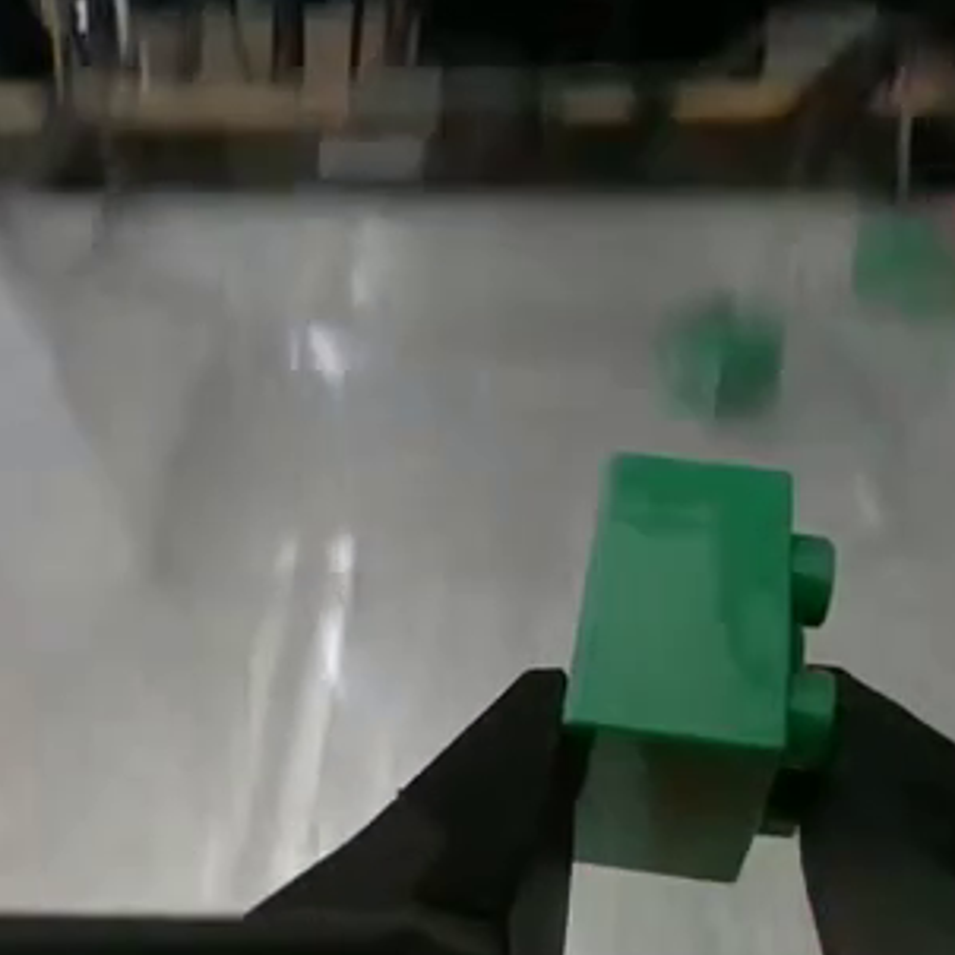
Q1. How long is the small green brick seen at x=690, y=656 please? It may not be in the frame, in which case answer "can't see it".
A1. 41 mm

